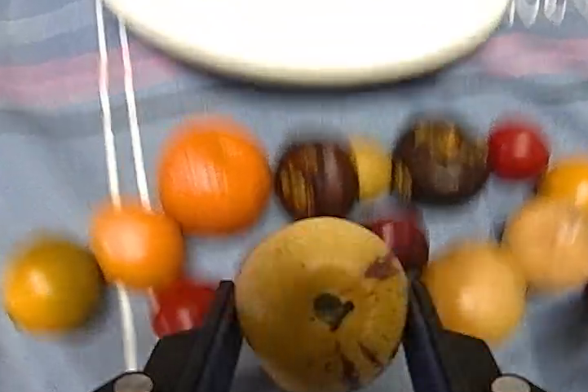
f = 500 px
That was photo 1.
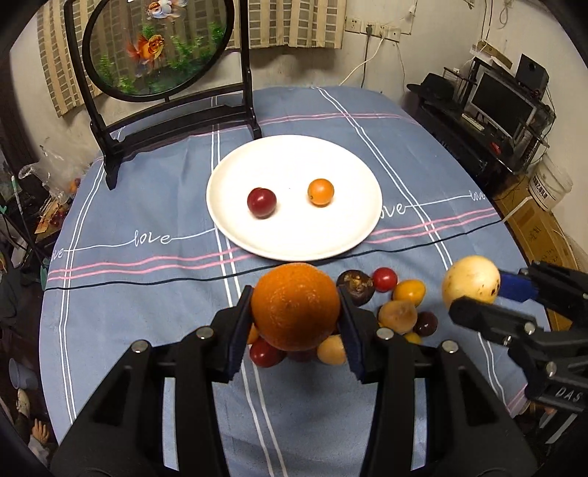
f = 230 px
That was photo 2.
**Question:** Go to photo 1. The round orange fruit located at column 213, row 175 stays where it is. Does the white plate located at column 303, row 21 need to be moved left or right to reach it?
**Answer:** left

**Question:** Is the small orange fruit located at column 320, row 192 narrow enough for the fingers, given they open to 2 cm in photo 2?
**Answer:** no

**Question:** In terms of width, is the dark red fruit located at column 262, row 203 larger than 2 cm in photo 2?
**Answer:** yes

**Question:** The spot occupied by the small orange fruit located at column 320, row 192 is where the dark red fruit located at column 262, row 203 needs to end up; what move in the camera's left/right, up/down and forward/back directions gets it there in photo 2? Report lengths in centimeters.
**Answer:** right 7.8 cm, then up 1.8 cm, then forward 2.1 cm

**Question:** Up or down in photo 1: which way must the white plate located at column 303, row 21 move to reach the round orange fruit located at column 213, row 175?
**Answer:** down

